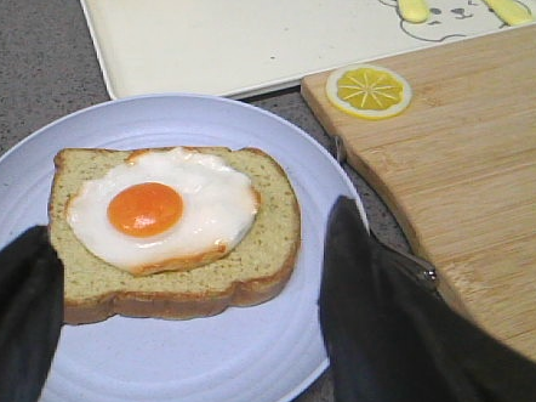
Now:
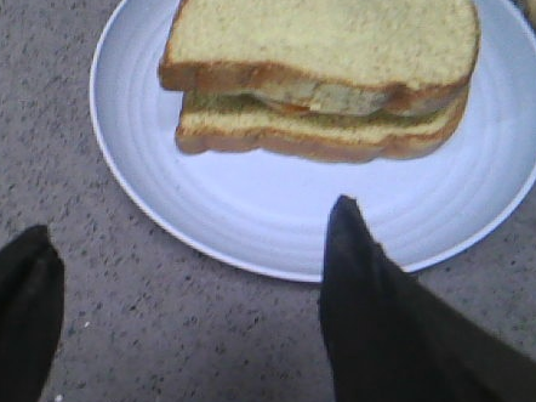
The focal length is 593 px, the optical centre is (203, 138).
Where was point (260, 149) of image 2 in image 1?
[116, 316]
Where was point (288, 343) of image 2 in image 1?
out of view
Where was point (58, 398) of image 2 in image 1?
out of view
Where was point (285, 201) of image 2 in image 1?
[144, 365]
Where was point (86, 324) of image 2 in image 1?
out of view
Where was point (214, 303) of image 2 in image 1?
out of view
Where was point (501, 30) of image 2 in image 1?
[322, 174]
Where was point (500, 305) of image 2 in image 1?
out of view
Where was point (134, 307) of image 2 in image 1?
out of view
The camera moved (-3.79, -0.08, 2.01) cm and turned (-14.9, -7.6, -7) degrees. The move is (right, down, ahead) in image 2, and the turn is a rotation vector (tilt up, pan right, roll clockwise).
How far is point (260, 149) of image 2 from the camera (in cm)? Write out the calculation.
Match in image 1: (116, 316)
Lens distortion: small
With the camera's turn undone = (116, 316) rotated by (14.9, 7.6, 7) degrees = (187, 149)
Disparity in x = 187 - 260 = -73 px
Pixels from centre = 187 - 203 = -16 px
Depth = (focal length · move right - pixels from centre · move ahead) / disparity = (593 · (-3.79) - (-16) · 2.01) / (-73) = (-2247.47 - (-32.16)) / (-73) = -2215.31 / (-73) = 30.3 cm
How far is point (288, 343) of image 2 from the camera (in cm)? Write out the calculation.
Match in image 1: out of view, so can't triangulate
Depth ≈ 26.3 cm
